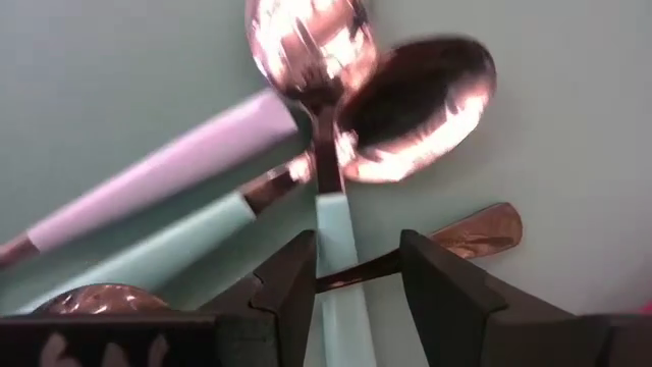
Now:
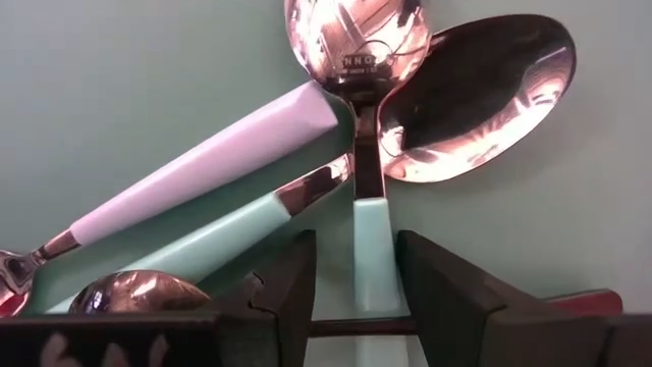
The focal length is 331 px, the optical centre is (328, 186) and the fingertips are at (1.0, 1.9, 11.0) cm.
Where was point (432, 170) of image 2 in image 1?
[382, 170]
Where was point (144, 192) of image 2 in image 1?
[109, 194]
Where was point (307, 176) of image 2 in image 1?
[269, 177]
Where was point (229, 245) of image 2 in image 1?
[194, 246]
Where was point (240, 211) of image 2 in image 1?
[206, 209]
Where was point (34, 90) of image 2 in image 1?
out of view
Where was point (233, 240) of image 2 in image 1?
[198, 241]
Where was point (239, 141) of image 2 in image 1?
[206, 142]
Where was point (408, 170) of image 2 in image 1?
[361, 170]
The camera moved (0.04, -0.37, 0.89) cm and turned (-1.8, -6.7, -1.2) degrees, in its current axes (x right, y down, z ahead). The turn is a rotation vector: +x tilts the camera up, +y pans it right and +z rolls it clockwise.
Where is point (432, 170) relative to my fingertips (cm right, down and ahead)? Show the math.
Match in image 1: (382, 170)
Lens distortion: small
With the camera's turn undone = (382, 170) rotated by (1.8, 6.7, 1.2) degrees = (423, 161)
Shift in x = 423 - 432 = -9 px, too small to triangulate
Estimated depth: about 9.5 cm
Right of the camera = (x - centre x) * depth / focal length = (432 - 328) * 9.5 / 331 = 3.0 cm
Down from the camera = (y - centre y) * depth / focal length = (170 - 186) * 9.5 / 331 = -0.5 cm
Offset = (right, down, depth) - fingertips = (3.0, -0.5, 9.5) - (1.0, 1.9, 11.0) = (2.0, -2.4, -1.5) cm
If I closed now, would that point be between the fingertips? no
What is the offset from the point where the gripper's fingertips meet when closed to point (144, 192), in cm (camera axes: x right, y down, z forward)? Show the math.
Match in image 1: (109, 194)
Lens distortion: small
With the camera's turn undone = (109, 194) rotated by (1.8, 6.7, 1.2) degrees = (161, 180)
Shift in x = 161 - 144 = 17 px
Pixels from centre = 161 - 328 = -167 px
Depth = (focal length * move right - pixels from centre * move ahead) / shift = (331 * 0.04 - (-167) * 0.89) / 17 = (13.24 - (-148.63)) / 17 = 161.87 / 17 = 9.5 cm
Right of the camera = (x - centre x) * depth / focal length = (144 - 328) * 9.5 / 331 = -5.3 cm
Down from the camera = (y - centre y) * depth / focal length = (192 - 186) * 9.5 / 331 = 0.2 cm
Offset = (right, down, depth) - fingertips = (-5.3, 0.2, 9.5) - (1.0, 1.9, 11.0) = (-6.3, -1.7, -1.5) cm
If I closed now, would that point be between the fingertips? no
